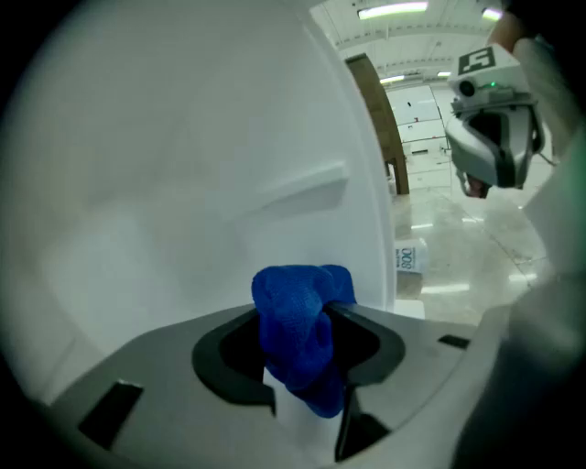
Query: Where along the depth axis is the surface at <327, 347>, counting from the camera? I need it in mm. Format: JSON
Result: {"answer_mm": 66}
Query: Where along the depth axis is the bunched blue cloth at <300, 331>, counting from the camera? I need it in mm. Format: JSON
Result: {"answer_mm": 61}
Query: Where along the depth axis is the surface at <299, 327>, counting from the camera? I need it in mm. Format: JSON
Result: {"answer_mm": 61}
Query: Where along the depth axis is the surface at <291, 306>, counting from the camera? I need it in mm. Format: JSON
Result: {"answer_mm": 64}
